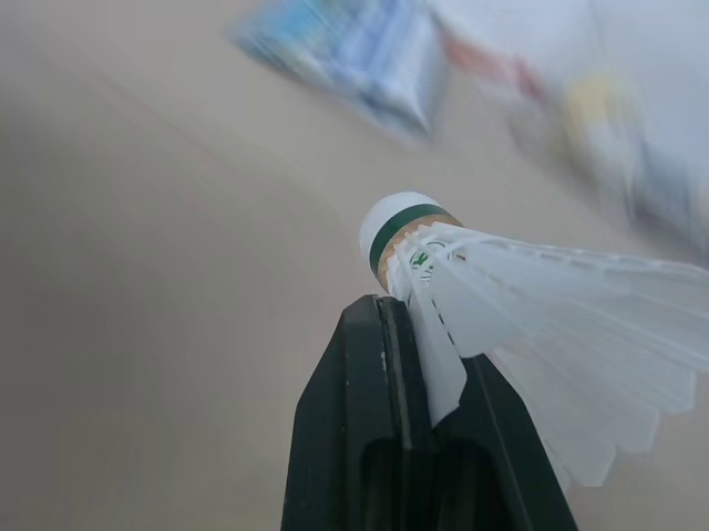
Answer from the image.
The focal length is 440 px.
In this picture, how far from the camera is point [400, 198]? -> 12.0 centimeters
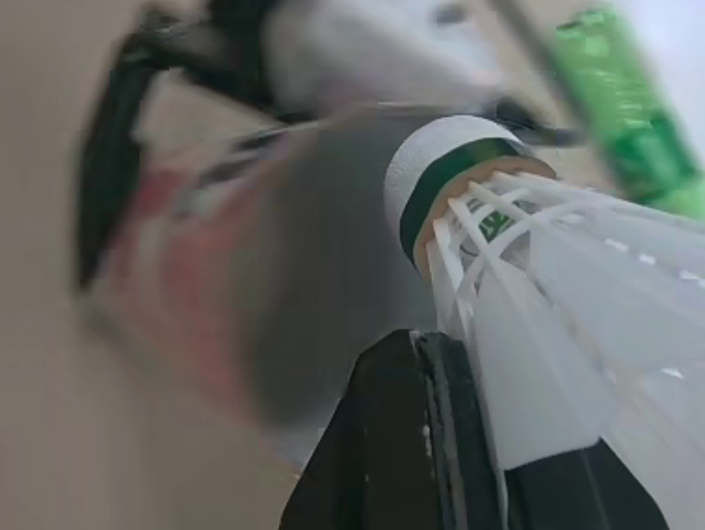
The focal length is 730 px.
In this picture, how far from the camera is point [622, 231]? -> 8.5 centimeters
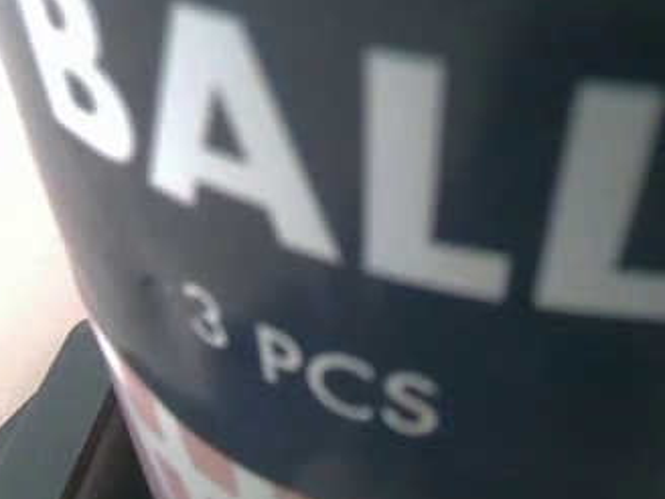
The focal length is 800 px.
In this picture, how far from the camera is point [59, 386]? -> 6.6 centimeters
